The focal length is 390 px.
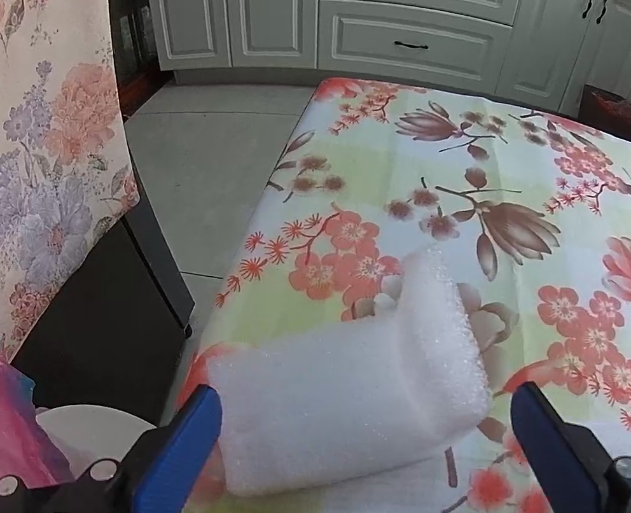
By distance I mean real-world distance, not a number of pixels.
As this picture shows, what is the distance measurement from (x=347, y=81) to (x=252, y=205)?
0.826 metres

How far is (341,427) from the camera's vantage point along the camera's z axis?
0.115 m

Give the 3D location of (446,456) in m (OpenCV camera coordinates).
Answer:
(0.051, 0.080, 0.136)

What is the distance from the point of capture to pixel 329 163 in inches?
9.95

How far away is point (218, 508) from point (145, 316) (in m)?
0.589

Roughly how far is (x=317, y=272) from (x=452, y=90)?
1.513 meters

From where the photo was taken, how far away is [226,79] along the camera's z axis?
5.335 ft

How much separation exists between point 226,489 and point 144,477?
7.5cm

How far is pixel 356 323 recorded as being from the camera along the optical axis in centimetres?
13.6

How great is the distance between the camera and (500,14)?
1.131 metres

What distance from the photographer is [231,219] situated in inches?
43.18

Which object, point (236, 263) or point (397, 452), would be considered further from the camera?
point (236, 263)

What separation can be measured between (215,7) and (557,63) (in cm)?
138.2

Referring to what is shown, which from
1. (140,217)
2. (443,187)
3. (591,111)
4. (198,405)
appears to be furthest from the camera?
(591,111)

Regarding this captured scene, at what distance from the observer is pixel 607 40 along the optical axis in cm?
103.4

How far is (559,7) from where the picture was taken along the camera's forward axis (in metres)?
1.024

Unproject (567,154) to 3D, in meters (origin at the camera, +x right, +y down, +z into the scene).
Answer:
(0.202, -0.088, 0.267)

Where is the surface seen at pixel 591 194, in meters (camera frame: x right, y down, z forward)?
(0.203, -0.051, 0.237)

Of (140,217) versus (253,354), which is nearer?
(253,354)

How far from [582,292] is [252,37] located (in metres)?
1.621

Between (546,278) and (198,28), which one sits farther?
(198,28)

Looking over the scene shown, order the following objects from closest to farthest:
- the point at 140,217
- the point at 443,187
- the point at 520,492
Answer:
the point at 520,492 < the point at 443,187 < the point at 140,217

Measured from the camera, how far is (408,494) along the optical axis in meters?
0.128
